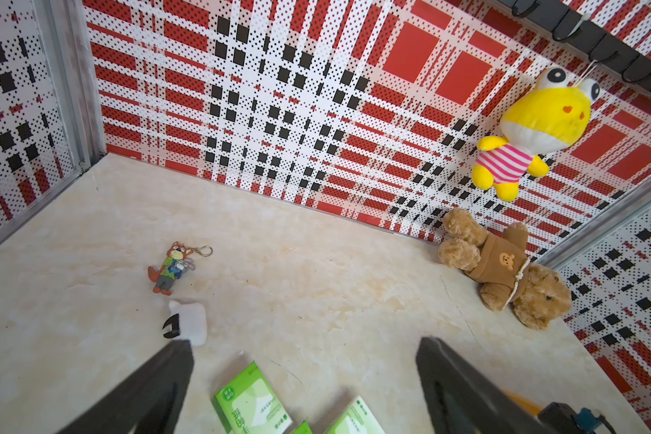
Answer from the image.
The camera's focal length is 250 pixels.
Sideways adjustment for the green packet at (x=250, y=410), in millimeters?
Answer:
left 55
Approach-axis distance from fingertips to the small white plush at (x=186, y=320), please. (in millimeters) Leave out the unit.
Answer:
151
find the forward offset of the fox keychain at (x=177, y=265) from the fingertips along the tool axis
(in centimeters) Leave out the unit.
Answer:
22
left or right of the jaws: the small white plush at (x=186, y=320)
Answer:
left
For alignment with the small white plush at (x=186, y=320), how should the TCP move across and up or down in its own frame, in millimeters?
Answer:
left 142; down 159
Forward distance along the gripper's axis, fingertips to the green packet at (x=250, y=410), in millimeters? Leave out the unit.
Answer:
80
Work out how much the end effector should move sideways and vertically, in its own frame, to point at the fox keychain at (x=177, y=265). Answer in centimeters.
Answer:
left 18; down 14
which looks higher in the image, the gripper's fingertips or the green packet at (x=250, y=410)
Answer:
the gripper's fingertips
